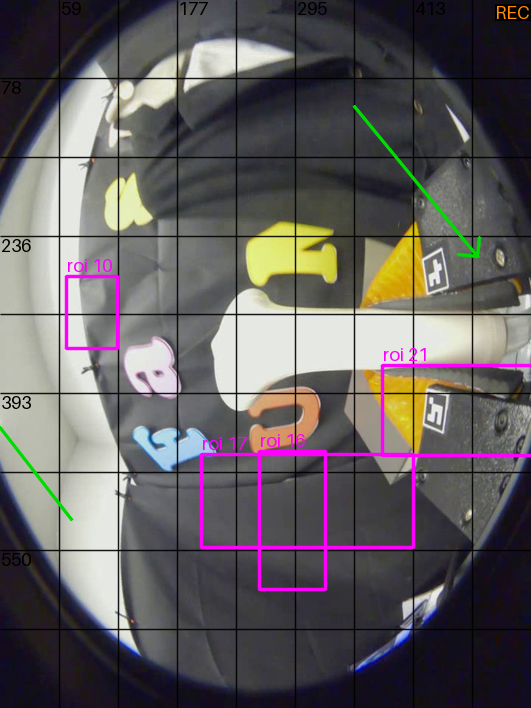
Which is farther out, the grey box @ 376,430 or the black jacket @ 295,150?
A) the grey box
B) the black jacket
A
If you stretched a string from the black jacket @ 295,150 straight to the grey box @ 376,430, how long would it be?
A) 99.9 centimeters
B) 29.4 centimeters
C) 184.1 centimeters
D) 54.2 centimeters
D
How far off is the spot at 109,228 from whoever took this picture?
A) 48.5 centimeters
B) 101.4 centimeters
A
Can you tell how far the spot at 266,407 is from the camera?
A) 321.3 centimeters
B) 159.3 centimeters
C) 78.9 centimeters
C
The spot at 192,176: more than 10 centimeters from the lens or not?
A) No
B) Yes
B
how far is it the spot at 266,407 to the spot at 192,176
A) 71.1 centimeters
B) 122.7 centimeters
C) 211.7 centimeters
A
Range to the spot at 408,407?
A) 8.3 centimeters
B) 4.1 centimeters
A
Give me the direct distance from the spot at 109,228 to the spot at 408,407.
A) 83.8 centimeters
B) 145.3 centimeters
A
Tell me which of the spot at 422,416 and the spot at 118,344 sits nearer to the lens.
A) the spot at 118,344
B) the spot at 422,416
B
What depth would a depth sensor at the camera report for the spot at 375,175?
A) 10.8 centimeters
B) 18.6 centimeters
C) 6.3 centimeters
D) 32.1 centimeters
B
